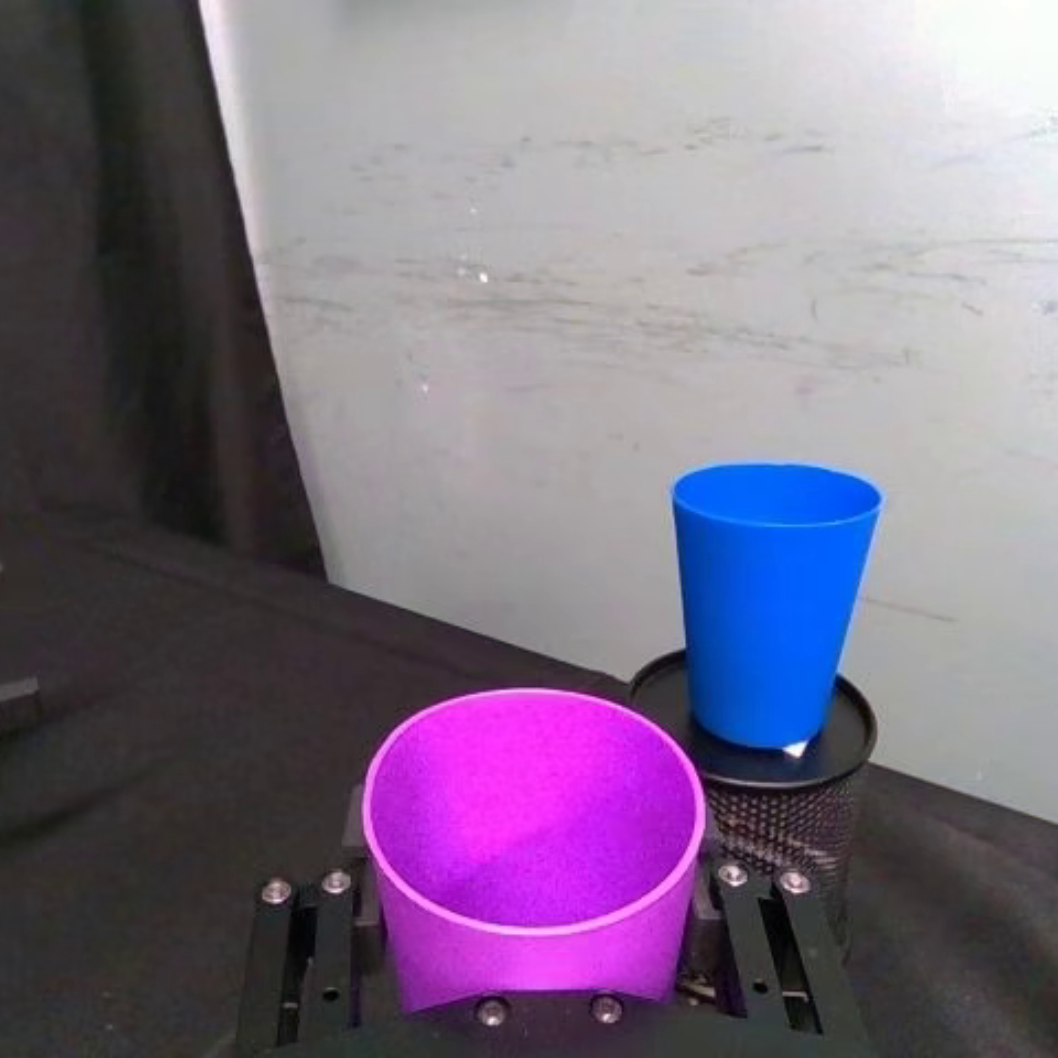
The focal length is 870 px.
In real life, the blue cup seen at 770,534 is about 9.5 centimeters long.
A gripper closing on the blue cup seen at 770,534 needs an opening of about 5.0 centimeters.
